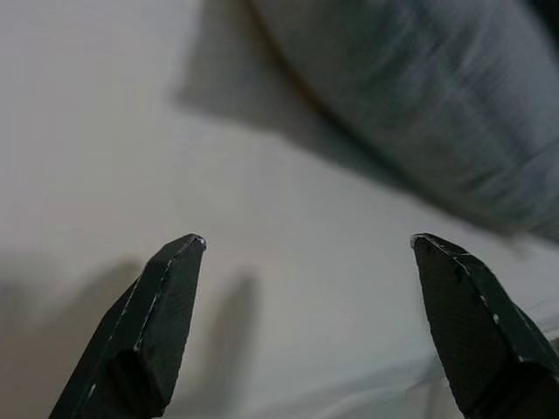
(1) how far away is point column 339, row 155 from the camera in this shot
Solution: 263 millimetres.
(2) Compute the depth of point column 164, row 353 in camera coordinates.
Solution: 77 millimetres.
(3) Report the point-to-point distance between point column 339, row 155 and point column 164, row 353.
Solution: 211 millimetres.
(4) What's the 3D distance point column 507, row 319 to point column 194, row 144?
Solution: 170 millimetres.
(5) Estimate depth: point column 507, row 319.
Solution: 69 millimetres.
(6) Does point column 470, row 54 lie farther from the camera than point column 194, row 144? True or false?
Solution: False.
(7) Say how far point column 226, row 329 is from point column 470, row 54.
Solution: 172 millimetres.
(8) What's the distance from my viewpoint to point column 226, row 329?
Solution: 168 millimetres.
